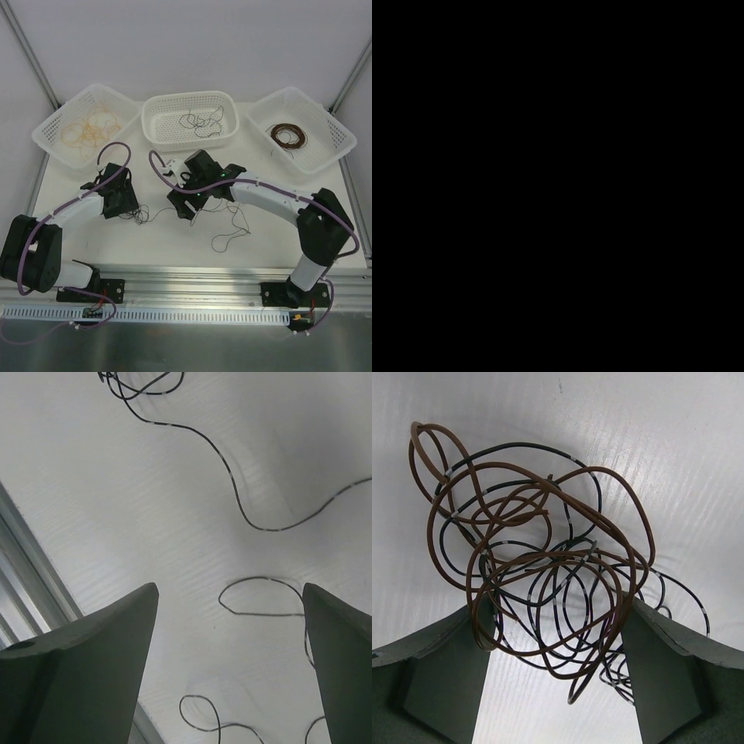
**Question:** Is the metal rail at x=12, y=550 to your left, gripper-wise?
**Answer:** Yes

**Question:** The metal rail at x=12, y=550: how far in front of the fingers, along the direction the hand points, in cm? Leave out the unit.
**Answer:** 8.9

